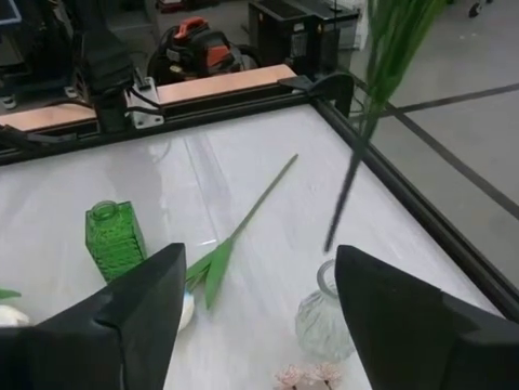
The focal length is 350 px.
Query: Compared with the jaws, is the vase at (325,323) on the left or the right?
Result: Right.
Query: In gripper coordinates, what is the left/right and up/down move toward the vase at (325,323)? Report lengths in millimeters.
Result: Right 68 mm, down 145 mm.
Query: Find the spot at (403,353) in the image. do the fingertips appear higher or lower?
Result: Higher.
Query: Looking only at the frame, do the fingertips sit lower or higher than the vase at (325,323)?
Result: Higher.
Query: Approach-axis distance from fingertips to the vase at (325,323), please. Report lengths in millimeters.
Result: About 139 mm.
